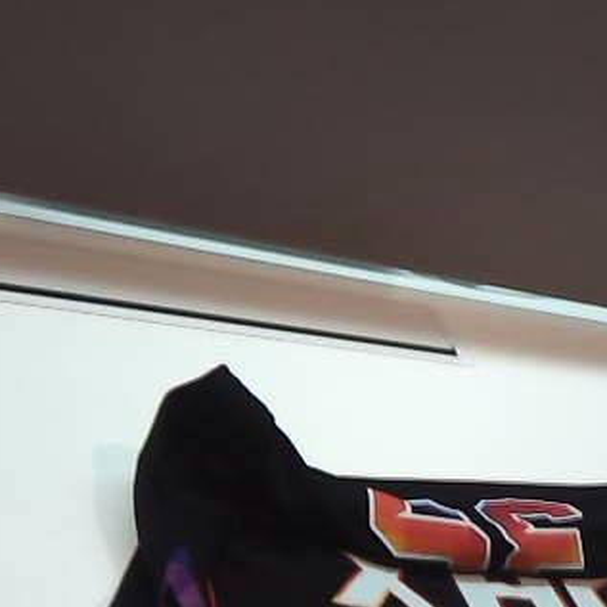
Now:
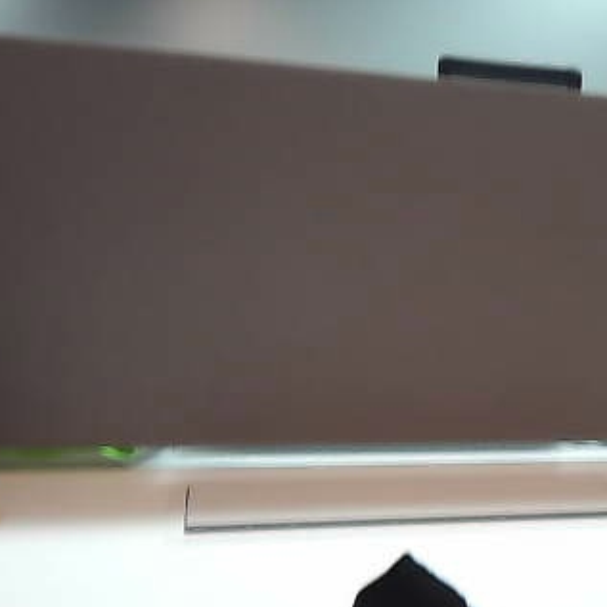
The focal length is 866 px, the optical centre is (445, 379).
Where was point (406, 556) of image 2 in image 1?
[223, 366]
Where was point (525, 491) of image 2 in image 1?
[353, 310]
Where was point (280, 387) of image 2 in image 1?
[111, 149]
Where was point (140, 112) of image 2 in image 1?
out of view
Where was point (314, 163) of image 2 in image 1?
out of view
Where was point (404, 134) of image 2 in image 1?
out of view
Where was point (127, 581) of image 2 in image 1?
out of view
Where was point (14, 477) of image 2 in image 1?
out of view
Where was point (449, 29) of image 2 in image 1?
out of view
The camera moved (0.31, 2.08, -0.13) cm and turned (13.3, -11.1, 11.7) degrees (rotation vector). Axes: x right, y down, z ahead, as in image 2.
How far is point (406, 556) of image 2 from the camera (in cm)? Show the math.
In image 1: (223, 366)
Lens distortion: small
With the camera's turn undone = (223, 366) rotated by (-13.3, 11.1, -11.7) degrees = (414, 595)
Parallax in y = 595 - 556 = 39 px
Pixels from centre = 595 - 379 = 216 px
Depth = (focal length × move down - pixels from centre × move ahead) / parallax = (866 × 2.08 - 216 × (-0.13)) / 39 = (1801.28 - (-28.08)) / 39 = 1829.36 / 39 = 46.9 cm
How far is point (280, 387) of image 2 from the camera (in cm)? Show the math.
In image 1: (111, 149)
Lens distortion: small
With the camera's turn undone = (111, 149) rotated by (-13.3, 11.1, -11.7) degrees = (281, 411)
Parallax in y = 411 - 387 = 24 px
Pixels from centre = 411 - 379 = 32 px
Depth = (focal length × move down - pixels from centre × move ahead) / parallax = (866 × 2.08 - 32 × (-0.13)) / 24 = (1801.28 - (-4.16)) / 24 = 1805.44 / 24 = 75.2 cm
